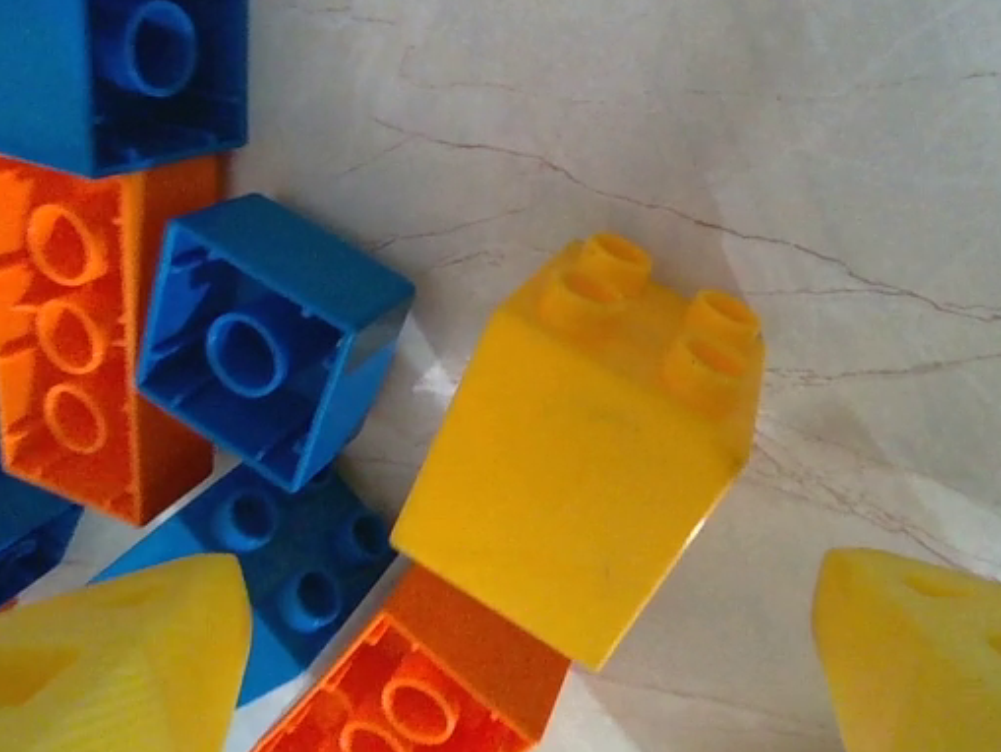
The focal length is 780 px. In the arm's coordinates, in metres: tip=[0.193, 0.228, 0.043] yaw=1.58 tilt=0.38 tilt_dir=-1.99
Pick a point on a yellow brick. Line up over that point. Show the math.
Yellow brick: pixel (585, 445)
Going straight down, the gripper lands at: (534, 579)
Gap right in the image ≈ 0.006 m
Gap up in the image ≈ 0.020 m
Image right, in the arm's axes = (cos(yaw), sin(yaw)) = (cos(1.58), sin(1.58)) = (-0.009, 1.000)
Image up, in the arm's axes = (-sin(yaw), cos(yaw)) = (-1.000, -0.009)
Move = gap right * image right + gap up * image up = 0.006 * (-0.009, 1.000) + 0.020 * (-1.000, -0.009) = (-0.020, 0.006) m
Goal = tip + move = (0.193, 0.228) + (-0.020, 0.006) = (0.173, 0.234) m
Length of the move = sqrt((-0.020)^2 + 0.006^2) = 0.021 m
Lined up before the move (within 0.02 m)? 0.021 >= 0.02, so no
